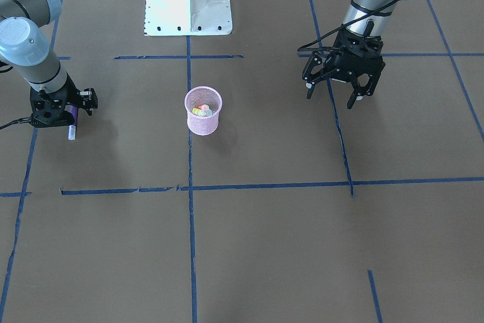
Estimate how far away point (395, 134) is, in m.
0.921
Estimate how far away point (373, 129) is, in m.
0.924
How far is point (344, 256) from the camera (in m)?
0.782
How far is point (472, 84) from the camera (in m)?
1.007
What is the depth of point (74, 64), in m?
0.968
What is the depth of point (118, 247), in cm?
77.4
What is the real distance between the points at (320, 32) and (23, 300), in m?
1.059
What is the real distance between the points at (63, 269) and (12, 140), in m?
0.359
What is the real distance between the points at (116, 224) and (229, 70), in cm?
51.6
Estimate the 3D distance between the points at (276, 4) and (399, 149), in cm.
58.1
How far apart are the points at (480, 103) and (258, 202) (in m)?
0.716
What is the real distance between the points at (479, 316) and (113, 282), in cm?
80.6
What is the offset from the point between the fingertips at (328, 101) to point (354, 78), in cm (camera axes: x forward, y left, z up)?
-6.8, -3.2, 3.8
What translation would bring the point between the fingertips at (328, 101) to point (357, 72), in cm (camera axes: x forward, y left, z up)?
-7.0, -3.6, 4.9
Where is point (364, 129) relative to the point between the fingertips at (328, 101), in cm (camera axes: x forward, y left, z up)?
15.7, -15.1, -5.4
